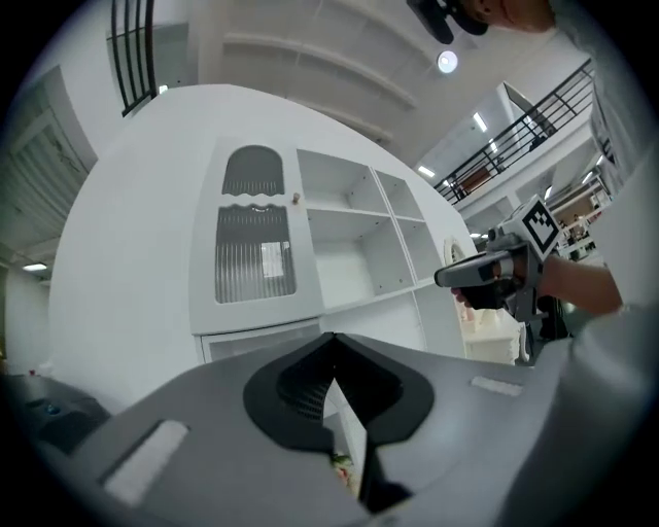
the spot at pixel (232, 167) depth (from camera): 0.387 metres
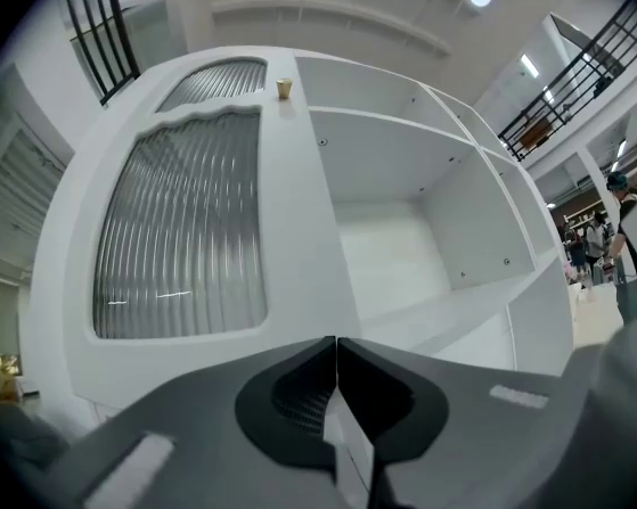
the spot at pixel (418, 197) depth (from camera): 0.456 metres
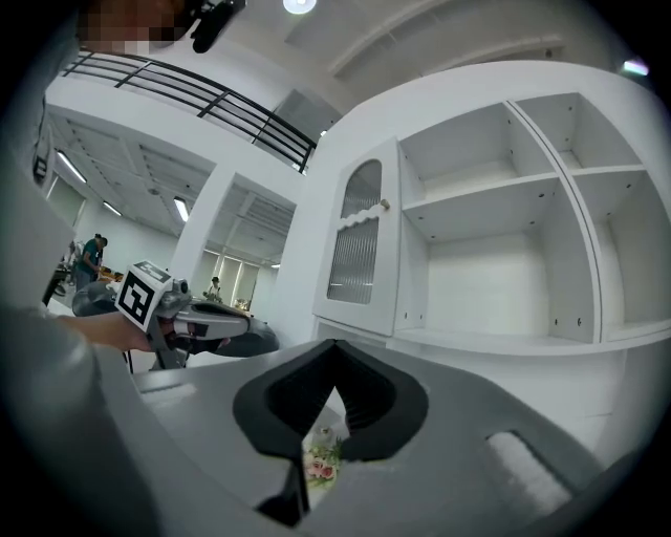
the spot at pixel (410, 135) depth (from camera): 0.423 metres
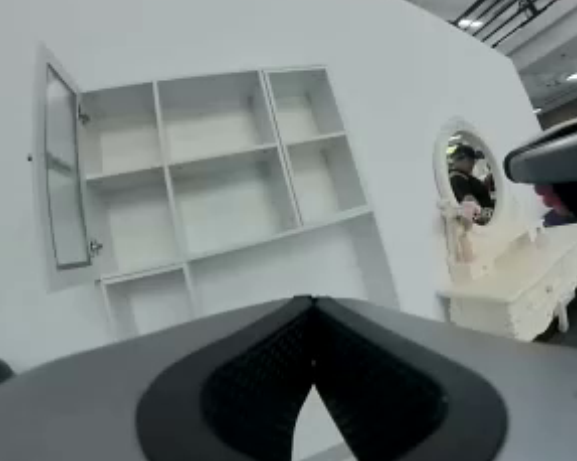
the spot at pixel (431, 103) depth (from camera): 1.527 metres
